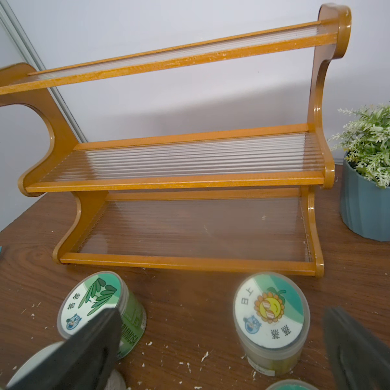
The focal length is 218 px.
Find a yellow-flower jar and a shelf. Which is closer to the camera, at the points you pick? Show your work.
Yellow-flower jar: at (271, 317), depth: about 24.1 cm
Shelf: at (177, 184), depth: about 31.0 cm
Depths: 24.1 < 31.0
Closer to the camera: yellow-flower jar
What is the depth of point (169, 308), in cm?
35.7
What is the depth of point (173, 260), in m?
0.389
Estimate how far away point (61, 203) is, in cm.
62.3
